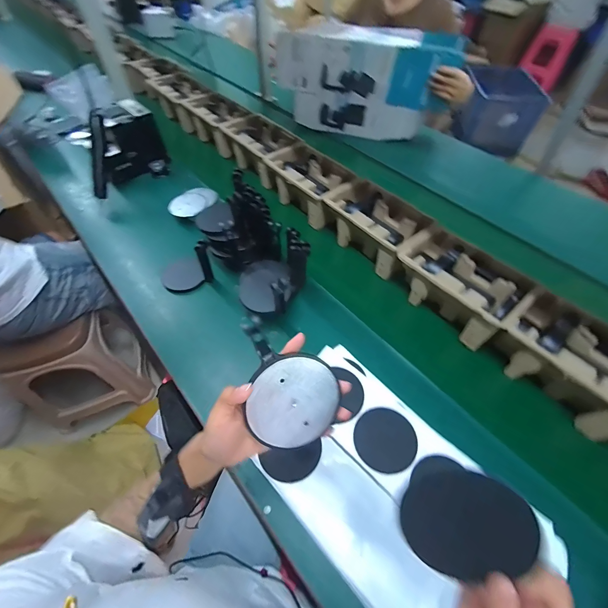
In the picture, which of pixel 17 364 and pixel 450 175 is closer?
pixel 17 364

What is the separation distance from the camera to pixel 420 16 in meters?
1.167

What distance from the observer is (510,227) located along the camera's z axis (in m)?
1.351

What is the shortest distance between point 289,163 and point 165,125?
558 mm

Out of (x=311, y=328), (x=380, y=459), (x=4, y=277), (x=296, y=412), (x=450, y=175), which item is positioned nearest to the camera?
(x=296, y=412)

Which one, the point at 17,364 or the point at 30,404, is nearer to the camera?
the point at 17,364

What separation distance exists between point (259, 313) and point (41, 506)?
686mm

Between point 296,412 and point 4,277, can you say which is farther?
point 4,277

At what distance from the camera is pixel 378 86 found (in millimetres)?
965

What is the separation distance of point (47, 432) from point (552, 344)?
5.278 ft

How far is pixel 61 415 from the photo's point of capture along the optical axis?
43.42 inches

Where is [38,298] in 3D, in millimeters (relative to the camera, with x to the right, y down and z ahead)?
(-718, -16, 812)

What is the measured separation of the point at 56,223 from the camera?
1331 millimetres

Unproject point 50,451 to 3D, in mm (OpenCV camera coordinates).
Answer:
(-721, 421, 854)

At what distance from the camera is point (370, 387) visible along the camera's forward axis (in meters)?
0.515

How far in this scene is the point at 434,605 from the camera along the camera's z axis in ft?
1.122

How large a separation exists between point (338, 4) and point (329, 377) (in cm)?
220.0

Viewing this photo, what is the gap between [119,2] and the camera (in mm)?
1854

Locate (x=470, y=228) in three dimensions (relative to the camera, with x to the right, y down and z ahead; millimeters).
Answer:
(783, -355, 1415)

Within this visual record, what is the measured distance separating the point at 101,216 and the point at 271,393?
78.3cm

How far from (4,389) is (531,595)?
4.548 ft

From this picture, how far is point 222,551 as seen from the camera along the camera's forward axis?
19.55 inches

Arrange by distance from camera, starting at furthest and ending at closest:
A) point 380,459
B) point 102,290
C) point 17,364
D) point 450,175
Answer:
1. point 450,175
2. point 102,290
3. point 17,364
4. point 380,459
